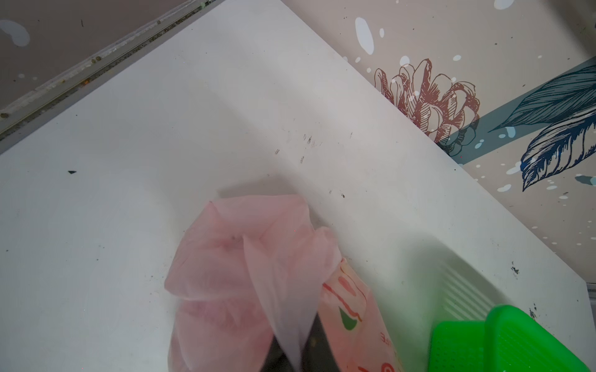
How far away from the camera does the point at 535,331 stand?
270 mm

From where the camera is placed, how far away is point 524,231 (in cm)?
53.2

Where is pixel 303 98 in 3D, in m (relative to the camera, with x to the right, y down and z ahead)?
(0.012, -0.134, 0.357)

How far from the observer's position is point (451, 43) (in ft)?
1.184

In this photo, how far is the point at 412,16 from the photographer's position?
357 millimetres

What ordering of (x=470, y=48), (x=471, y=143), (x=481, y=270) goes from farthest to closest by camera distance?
(x=471, y=143), (x=481, y=270), (x=470, y=48)

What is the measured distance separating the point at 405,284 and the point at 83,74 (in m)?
0.539

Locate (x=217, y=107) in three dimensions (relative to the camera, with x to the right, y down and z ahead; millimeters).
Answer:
(-109, -96, 286)

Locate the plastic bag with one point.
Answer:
[219, 273]

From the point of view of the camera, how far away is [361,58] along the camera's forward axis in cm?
43.7

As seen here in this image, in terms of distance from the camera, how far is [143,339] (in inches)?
7.48

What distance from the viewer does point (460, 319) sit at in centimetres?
35.4

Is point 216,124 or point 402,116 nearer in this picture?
point 216,124

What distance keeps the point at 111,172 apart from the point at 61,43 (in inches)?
6.68

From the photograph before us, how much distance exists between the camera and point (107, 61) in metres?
0.293

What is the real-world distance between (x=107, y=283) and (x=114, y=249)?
0.091 ft

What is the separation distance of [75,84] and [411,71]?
0.543 m

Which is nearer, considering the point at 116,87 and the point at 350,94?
the point at 116,87
